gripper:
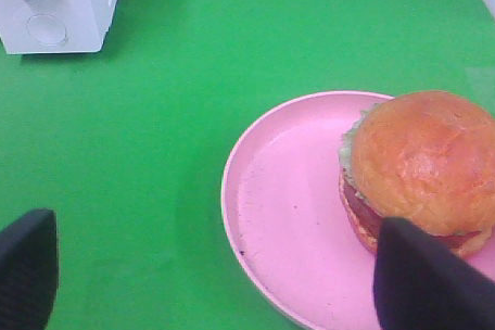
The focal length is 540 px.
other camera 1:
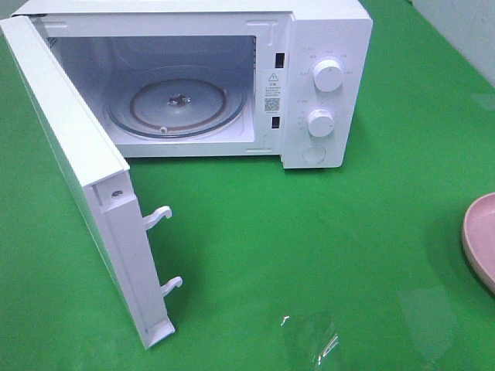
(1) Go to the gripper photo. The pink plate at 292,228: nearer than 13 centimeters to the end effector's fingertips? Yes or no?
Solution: no
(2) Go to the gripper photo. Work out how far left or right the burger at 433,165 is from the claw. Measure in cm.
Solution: 12.3 centimeters right to line up with the burger at 433,165.
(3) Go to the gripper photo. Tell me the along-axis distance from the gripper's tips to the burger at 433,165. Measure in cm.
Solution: The burger at 433,165: 17.3 centimeters.
